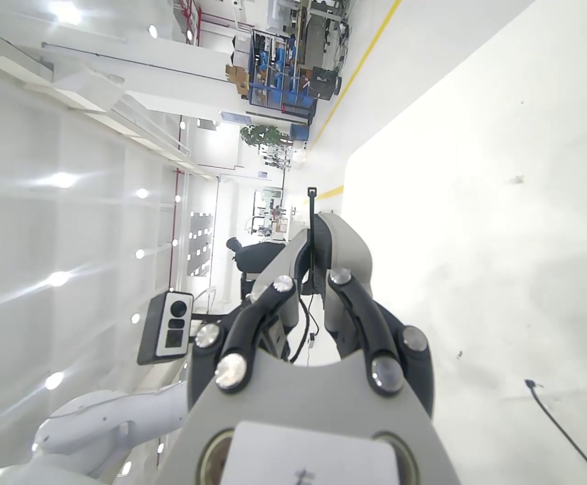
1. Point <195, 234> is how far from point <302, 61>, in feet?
about 20.2 ft
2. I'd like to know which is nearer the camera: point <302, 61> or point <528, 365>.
point <528, 365>
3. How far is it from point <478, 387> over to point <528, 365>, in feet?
about 0.2 ft
